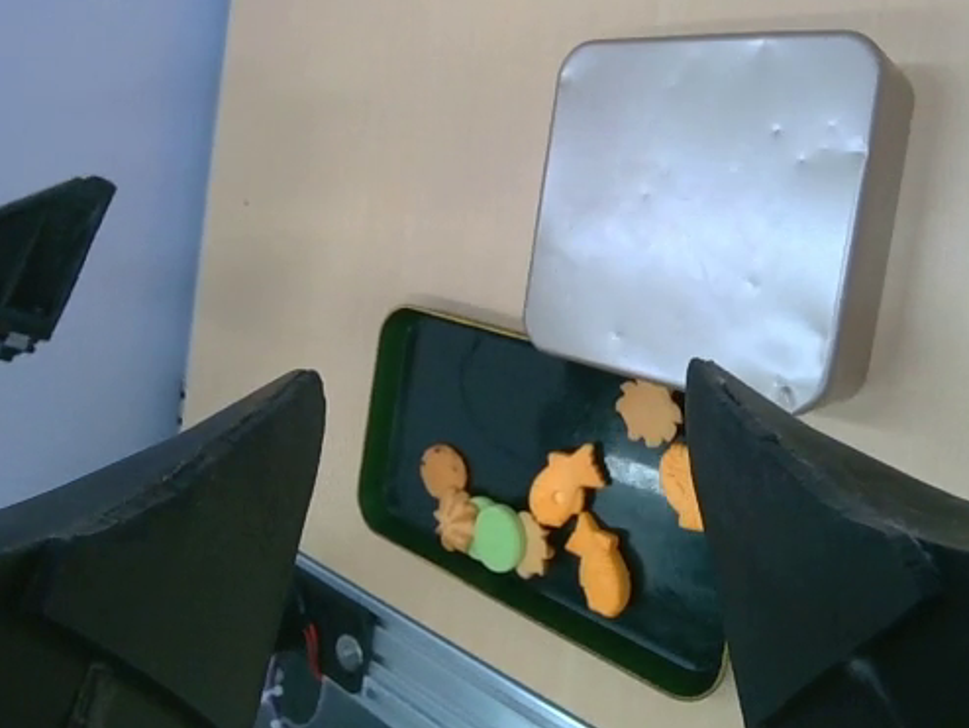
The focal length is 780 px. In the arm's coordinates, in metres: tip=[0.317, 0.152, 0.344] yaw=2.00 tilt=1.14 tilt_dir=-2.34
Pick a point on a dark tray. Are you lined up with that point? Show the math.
Dark tray: at (467, 385)
Where the gripper would land, going straight down: (900, 380)
Error right in the picture ≈ -0.297 m
Error up in the picture ≈ 0.001 m
Picture right, in the arm's axes = (cos(yaw), sin(yaw)) = (cos(2.00), sin(2.00)) = (-0.416, 0.909)
Picture up, in the arm's axes = (-sin(yaw), cos(yaw)) = (-0.909, -0.416)
Move = error right × picture right + error up × picture up = -0.297 × (-0.416, 0.909) + 0.001 × (-0.909, -0.416) = (0.123, -0.270) m
Goal = tip + move = (0.317, 0.152) + (0.123, -0.270) = (0.440, -0.118) m
Length of the move = √(0.123² + (-0.270)²) = 0.297 m
Lined up (within 0.02 m)? 0.297 ≥ 0.02, so no
